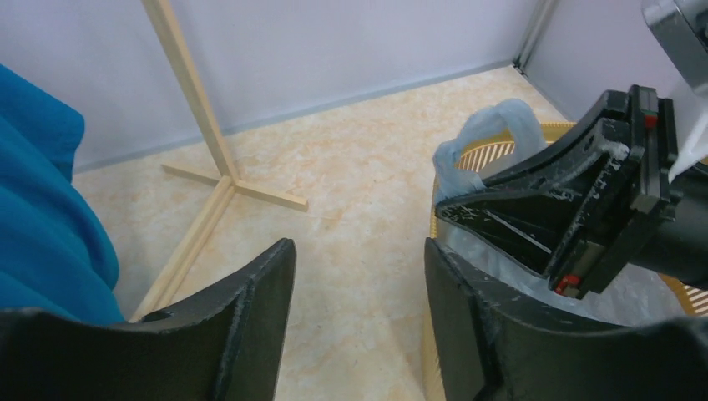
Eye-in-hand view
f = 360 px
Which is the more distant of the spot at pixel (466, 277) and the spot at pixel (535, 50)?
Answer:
Depth comparison of the spot at pixel (466, 277) and the spot at pixel (535, 50): the farther is the spot at pixel (535, 50).
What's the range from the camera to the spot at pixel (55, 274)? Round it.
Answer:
In camera coordinates, the spot at pixel (55, 274) has a depth of 13 inches.
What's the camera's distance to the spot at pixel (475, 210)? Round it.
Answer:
The camera is separated from the spot at pixel (475, 210) by 9 inches.
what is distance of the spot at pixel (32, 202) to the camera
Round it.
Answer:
The spot at pixel (32, 202) sits 13 inches from the camera.
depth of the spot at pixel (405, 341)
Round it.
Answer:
From the lens, the spot at pixel (405, 341) is about 19 inches away.
